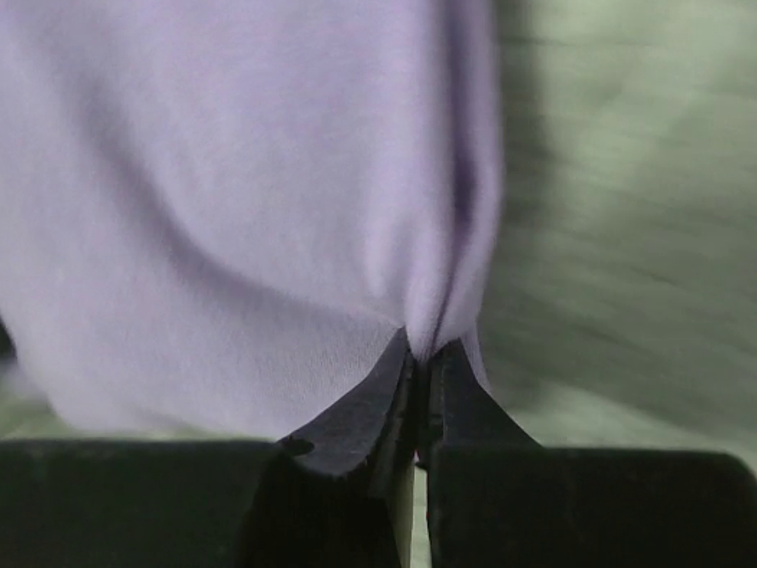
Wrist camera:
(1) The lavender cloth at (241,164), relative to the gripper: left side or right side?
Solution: left
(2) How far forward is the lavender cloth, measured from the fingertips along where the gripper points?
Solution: about 3.6 cm
